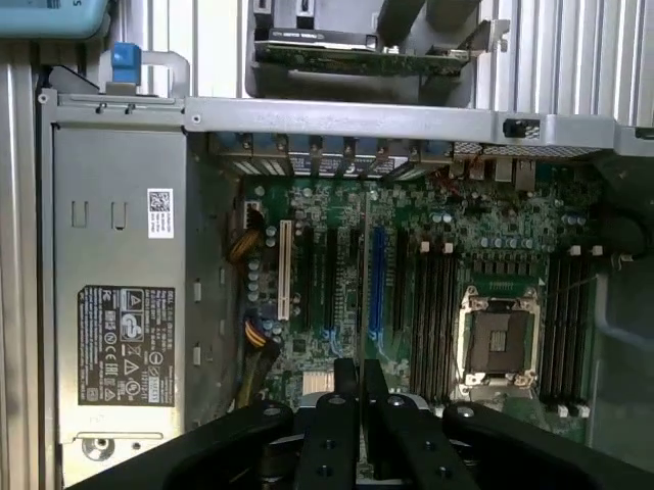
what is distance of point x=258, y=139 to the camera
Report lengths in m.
0.232 metres
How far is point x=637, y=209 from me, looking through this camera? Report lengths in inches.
12.8 inches
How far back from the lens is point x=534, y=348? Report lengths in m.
0.372 metres
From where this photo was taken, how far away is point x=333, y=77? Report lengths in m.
0.366 metres
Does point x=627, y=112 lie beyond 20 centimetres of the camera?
Yep
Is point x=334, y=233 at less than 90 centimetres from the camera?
Yep
